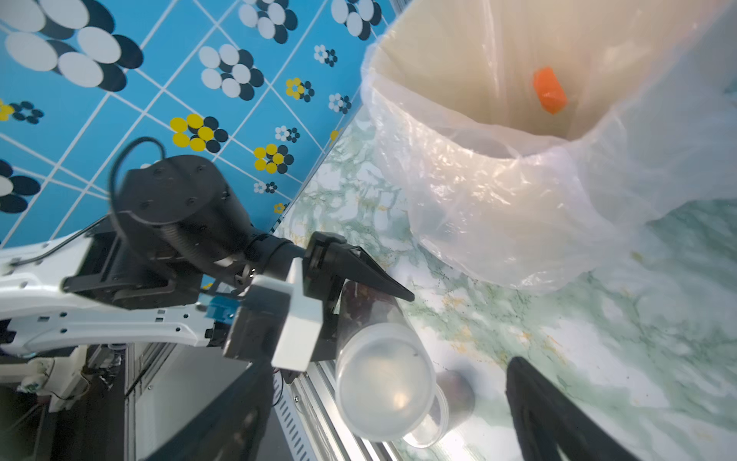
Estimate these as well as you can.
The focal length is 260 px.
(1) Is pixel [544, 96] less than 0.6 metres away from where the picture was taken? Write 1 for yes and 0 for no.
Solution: 1
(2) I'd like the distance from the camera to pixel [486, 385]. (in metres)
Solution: ~0.322 metres
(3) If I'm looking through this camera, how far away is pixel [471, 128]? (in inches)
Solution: ~6.3 inches
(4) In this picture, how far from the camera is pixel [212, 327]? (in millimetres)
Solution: ~405 millimetres
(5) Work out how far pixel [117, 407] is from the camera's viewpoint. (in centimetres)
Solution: ~68.1 centimetres
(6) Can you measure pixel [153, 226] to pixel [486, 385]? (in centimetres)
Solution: ~36.8 centimetres
